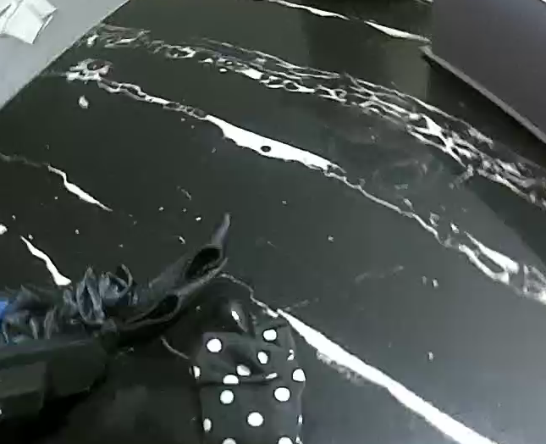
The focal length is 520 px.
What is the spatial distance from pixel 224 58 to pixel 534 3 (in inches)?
5.78

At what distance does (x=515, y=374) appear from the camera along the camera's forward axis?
0.138 m

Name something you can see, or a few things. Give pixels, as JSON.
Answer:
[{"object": "black polka-dot hair tie", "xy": [252, 419]}]

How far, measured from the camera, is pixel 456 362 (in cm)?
14.3

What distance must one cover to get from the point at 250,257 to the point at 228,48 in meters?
0.130

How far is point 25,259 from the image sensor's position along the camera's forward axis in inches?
7.58

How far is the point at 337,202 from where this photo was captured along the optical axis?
184 mm

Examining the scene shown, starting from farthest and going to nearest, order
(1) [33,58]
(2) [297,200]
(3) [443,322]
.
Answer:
(1) [33,58] → (2) [297,200] → (3) [443,322]

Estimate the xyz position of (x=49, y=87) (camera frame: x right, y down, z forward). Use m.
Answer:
(-0.121, -0.081, 0.267)

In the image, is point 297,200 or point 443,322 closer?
point 443,322

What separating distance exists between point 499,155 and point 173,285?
0.132 meters

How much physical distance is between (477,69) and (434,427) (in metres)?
0.150

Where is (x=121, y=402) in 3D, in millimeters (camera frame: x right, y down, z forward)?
(-47, 55, 149)

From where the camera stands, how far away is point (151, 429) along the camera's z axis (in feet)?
0.469

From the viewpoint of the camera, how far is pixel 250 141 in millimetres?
210

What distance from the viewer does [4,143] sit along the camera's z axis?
0.803 ft

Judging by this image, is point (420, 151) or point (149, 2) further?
point (149, 2)

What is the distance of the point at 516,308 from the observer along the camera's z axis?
0.495ft
